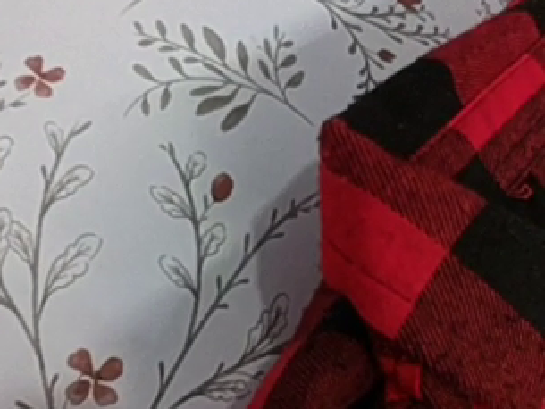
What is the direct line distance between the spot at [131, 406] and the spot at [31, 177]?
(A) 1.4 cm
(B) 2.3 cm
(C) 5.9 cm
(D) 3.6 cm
(C) 5.9 cm

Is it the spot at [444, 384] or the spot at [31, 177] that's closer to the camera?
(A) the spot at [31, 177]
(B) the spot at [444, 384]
(B) the spot at [444, 384]

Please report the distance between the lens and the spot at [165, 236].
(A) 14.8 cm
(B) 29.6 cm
(A) 14.8 cm

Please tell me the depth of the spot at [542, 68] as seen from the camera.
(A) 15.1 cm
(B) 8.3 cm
(A) 15.1 cm

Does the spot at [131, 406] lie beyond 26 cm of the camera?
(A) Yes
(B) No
(B) No

